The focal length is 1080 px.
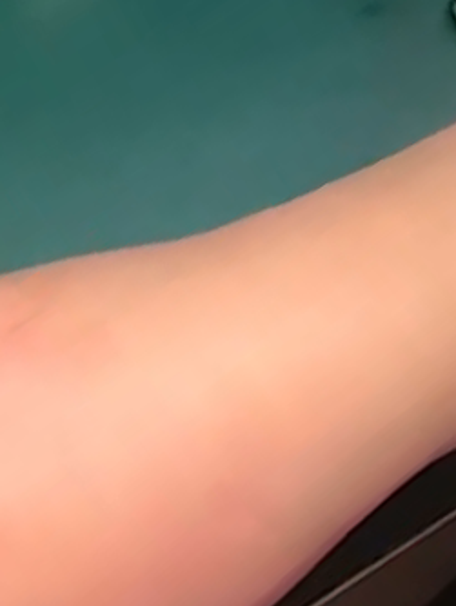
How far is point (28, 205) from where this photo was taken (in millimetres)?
291

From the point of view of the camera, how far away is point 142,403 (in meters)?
0.139

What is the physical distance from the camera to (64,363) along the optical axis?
14.2 centimetres

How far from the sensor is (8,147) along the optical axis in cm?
29.3

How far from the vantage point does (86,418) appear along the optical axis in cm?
13.9

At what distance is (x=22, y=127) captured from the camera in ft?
0.967

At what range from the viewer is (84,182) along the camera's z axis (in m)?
0.292

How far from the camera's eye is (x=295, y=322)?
0.146 metres

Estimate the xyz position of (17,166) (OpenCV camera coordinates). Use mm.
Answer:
(-57, -38, 292)

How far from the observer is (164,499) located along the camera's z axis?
0.454 feet

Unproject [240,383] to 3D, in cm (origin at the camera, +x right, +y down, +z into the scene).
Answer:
(0.2, 1.0, 14.0)
